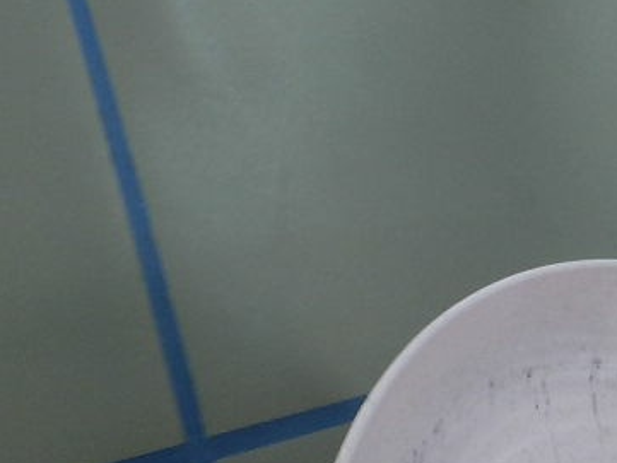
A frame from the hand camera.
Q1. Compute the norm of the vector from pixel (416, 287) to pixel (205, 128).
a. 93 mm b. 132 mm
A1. b. 132 mm

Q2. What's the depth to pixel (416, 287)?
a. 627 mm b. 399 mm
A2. b. 399 mm

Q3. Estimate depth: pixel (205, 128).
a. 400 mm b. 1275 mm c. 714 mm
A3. a. 400 mm

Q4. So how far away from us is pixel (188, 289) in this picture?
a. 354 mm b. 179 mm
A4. a. 354 mm

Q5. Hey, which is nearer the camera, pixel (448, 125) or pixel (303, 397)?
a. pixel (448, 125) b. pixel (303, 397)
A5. b. pixel (303, 397)

